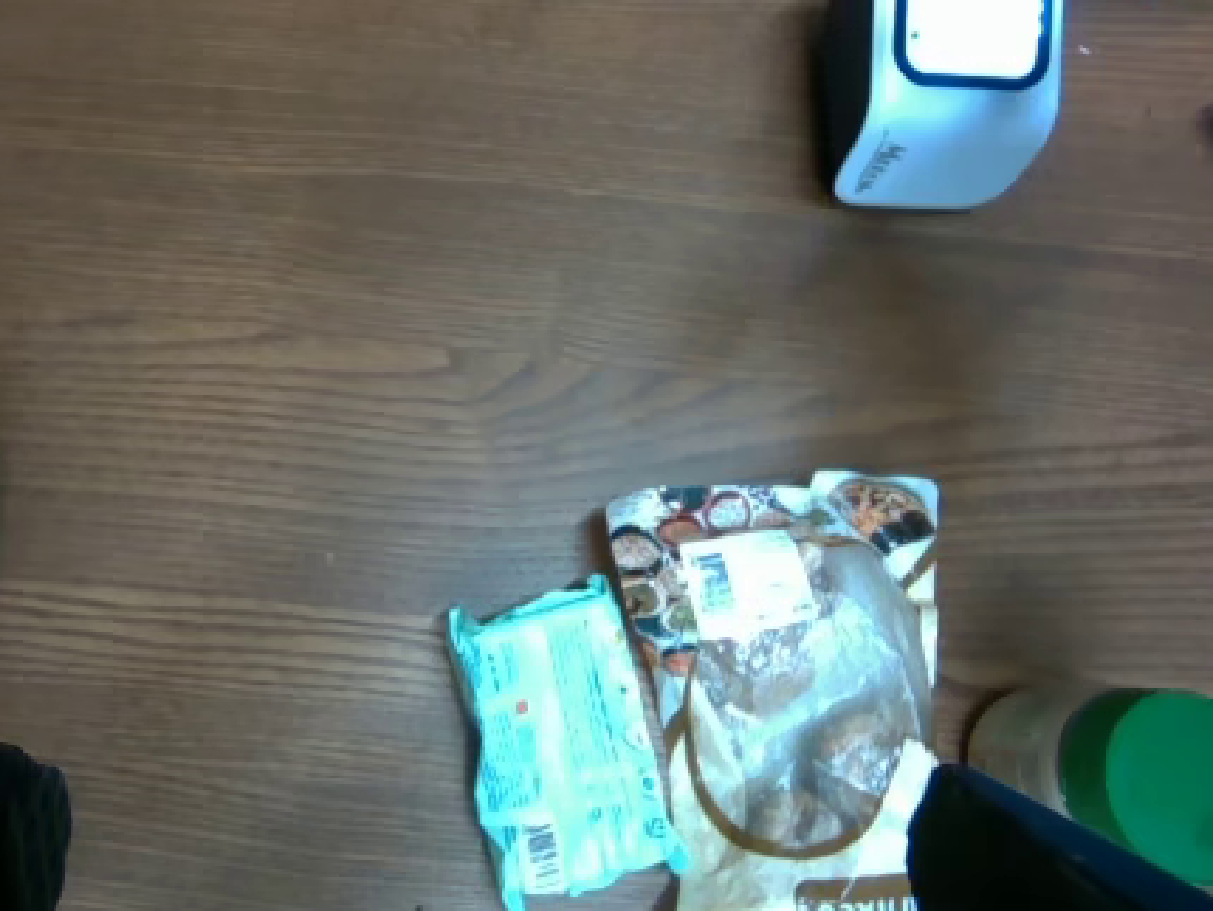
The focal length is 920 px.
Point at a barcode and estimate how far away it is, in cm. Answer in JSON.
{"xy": [715, 582], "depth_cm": 37.3}
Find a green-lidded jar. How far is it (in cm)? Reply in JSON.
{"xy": [1146, 760], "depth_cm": 31.9}
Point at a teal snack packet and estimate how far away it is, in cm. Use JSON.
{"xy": [571, 808], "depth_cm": 36.0}
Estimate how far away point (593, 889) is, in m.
0.373
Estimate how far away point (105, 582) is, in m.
0.389
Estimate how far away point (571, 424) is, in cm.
42.1
